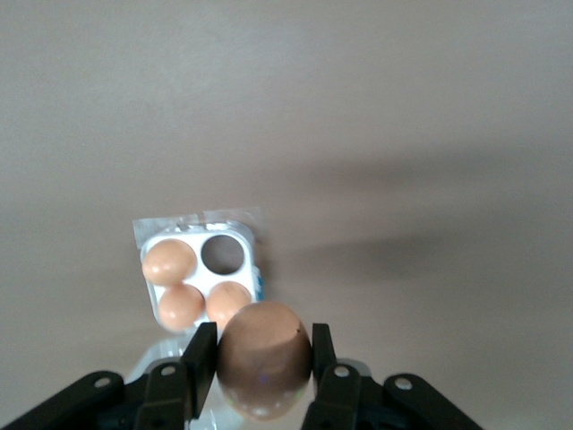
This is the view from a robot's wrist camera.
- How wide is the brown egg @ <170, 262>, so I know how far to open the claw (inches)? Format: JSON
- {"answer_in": 1.8}
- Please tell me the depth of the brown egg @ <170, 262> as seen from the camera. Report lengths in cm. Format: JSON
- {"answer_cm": 30.3}
